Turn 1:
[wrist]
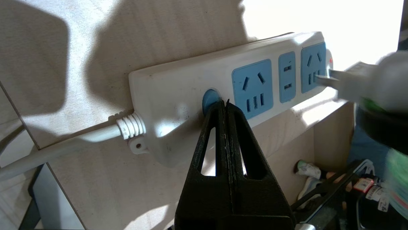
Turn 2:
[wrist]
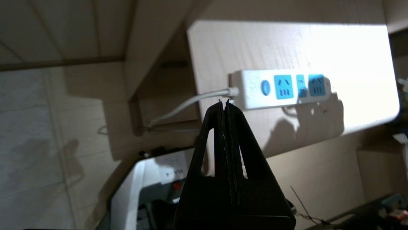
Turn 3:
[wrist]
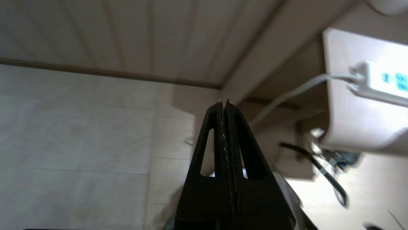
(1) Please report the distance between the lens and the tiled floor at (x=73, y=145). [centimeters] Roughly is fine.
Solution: 98
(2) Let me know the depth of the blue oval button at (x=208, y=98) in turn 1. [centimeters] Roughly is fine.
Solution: 13
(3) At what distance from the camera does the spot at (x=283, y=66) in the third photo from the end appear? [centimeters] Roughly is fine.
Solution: 16
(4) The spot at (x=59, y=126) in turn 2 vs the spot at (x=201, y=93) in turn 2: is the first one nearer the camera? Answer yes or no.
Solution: no
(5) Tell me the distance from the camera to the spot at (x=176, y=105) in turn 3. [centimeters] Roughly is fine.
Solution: 111
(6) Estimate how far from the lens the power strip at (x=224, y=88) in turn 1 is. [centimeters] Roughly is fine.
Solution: 13
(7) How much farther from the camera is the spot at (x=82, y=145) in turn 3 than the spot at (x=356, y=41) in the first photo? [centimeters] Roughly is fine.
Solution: 70
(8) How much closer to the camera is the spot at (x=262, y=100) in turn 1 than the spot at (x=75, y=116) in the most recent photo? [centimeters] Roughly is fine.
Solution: 85
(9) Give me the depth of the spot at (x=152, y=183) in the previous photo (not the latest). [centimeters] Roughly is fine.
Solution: 77
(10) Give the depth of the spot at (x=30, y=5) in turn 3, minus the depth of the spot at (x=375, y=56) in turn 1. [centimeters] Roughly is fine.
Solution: 21
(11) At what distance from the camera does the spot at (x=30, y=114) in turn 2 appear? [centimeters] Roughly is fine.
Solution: 86
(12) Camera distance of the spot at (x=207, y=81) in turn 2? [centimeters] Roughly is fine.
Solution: 30
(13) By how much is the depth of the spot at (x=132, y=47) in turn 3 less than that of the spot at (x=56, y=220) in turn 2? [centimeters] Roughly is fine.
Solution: 16
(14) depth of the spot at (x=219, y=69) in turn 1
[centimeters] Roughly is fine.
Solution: 13
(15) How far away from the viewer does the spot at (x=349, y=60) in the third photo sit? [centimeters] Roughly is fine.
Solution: 40
